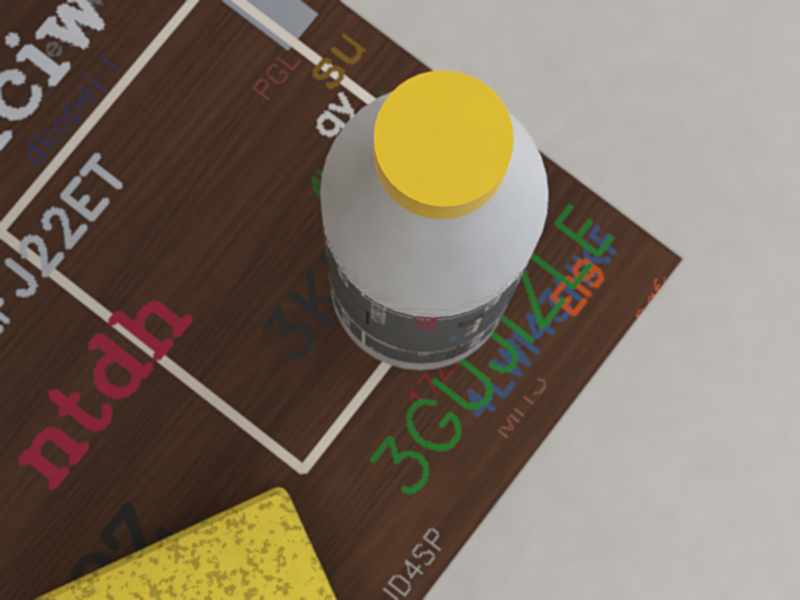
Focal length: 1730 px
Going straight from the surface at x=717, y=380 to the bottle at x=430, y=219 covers 1061 millimetres.
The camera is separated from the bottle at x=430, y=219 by 387 millimetres.
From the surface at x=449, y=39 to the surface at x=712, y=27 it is 223 millimetres.
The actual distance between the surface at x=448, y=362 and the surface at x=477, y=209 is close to 152 millimetres.
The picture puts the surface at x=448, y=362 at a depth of 528 millimetres.
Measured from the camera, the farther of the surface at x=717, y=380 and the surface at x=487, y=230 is the surface at x=717, y=380.
